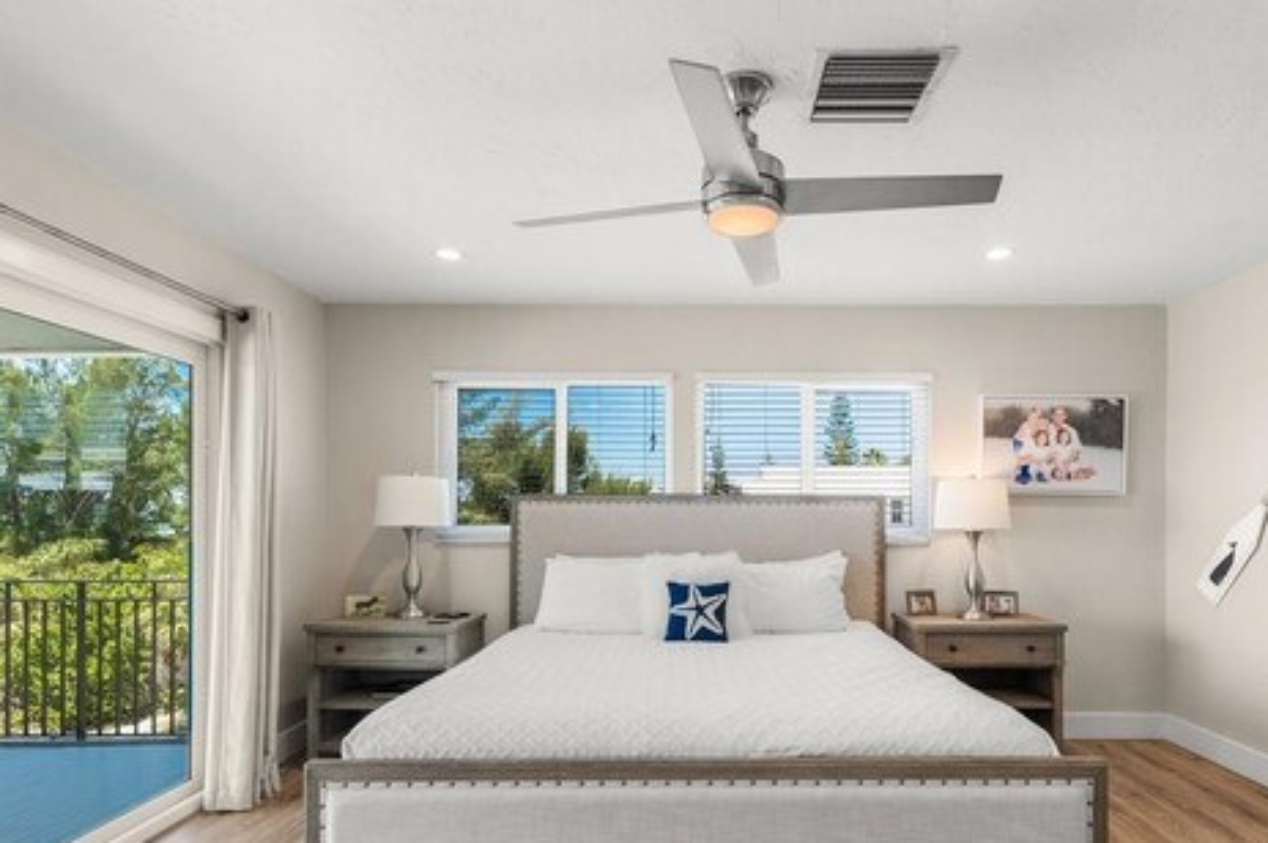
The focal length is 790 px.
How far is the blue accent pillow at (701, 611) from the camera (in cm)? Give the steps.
Edge pixels: (666, 611), (728, 611)
Real span ≈ 27.2 cm
Span in the image = 728 − 666 = 62 px
Depth = focal length × real span / span in the image = 790 × 27.2 / 62 = 346.6 cm
